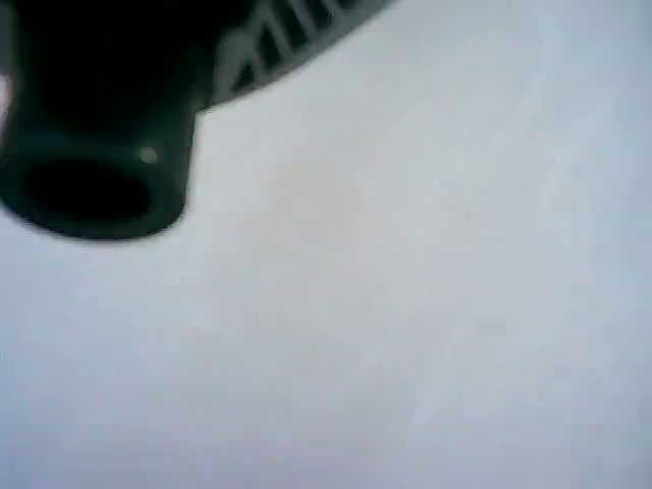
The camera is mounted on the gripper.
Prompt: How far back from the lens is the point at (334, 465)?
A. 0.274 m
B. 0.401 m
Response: A.

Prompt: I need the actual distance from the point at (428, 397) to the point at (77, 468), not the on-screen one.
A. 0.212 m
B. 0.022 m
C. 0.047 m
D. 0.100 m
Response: A.

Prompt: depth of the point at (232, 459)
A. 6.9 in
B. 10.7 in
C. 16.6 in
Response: B.

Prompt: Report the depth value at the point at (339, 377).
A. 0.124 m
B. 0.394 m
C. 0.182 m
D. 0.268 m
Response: D.

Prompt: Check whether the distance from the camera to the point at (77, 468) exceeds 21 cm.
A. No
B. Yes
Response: B.

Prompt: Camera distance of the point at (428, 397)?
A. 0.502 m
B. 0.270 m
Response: B.

